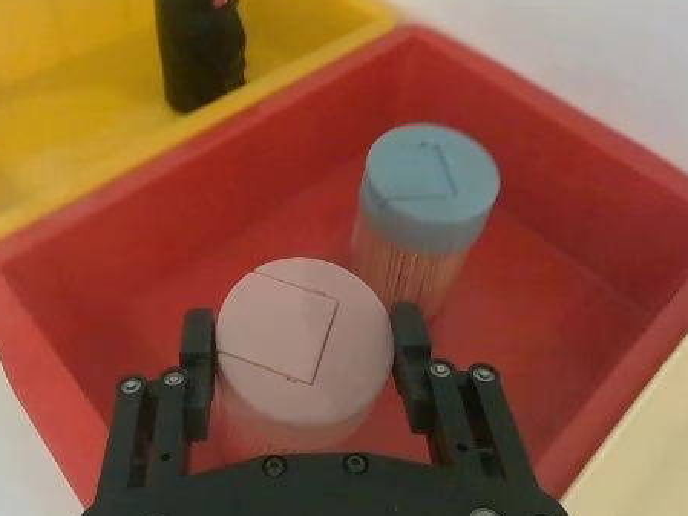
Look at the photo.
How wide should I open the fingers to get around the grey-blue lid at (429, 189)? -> About 4.6 centimeters.
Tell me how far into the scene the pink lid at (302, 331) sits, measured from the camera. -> About 17.5 centimeters.
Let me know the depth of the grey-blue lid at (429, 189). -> About 21.9 centimeters.
